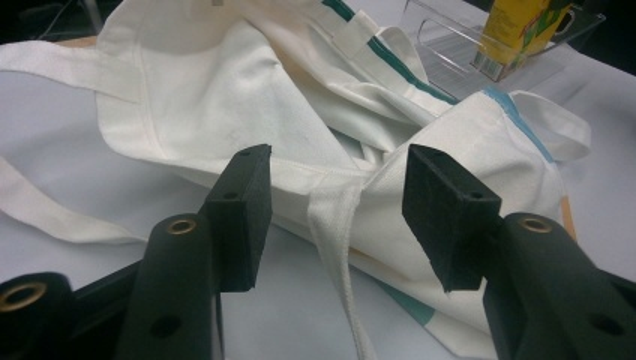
- distance camera to the tote bag seen at (300, 128) (cm): 19.3
- the loose strap seen at (338, 248) observed depth (cm): 13.0
- point (255, 210) to the loose strap seen at (338, 248) straight line (cm): 5.3
- camera-to-point (476, 161) distance (cm): 16.3
